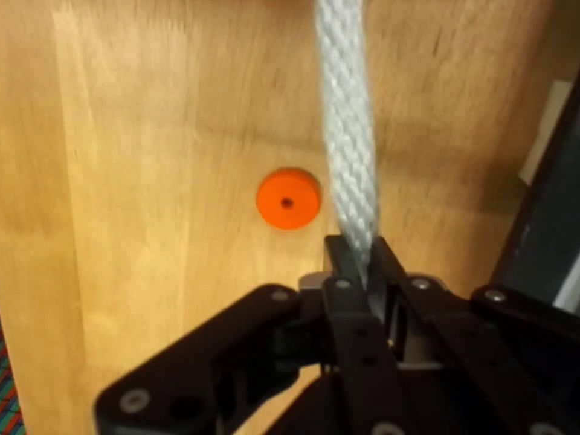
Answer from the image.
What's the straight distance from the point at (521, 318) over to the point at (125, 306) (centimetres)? 27.9
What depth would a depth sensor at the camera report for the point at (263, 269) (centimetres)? 29.5
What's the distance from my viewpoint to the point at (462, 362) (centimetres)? 8.9
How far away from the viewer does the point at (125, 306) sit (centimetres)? 32.3
